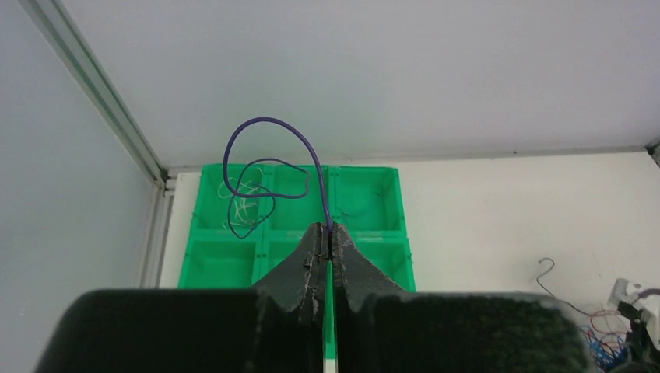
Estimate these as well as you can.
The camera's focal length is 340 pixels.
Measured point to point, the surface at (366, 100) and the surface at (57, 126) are 47cm apart.
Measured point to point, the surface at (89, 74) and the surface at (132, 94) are 7cm apart.
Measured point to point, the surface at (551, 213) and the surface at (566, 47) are 32cm apart.
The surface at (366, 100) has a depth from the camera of 62cm.
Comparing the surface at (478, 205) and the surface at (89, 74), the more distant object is the surface at (478, 205).
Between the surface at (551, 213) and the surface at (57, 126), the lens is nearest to the surface at (57, 126).
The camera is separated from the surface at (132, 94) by 56cm.
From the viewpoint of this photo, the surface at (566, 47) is 56cm away.
